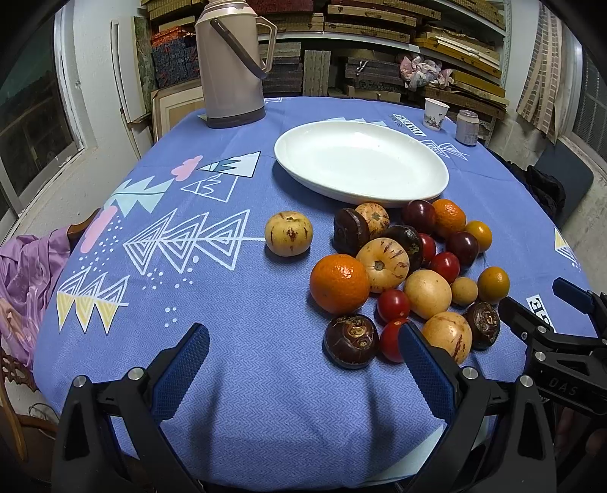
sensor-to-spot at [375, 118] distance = 51.8 centimetres
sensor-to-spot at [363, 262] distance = 18.7 centimetres
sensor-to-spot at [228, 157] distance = 36.4 centimetres
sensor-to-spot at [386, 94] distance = 116.9 centimetres
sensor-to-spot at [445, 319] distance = 14.3 centimetres
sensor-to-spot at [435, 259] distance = 19.1 centimetres
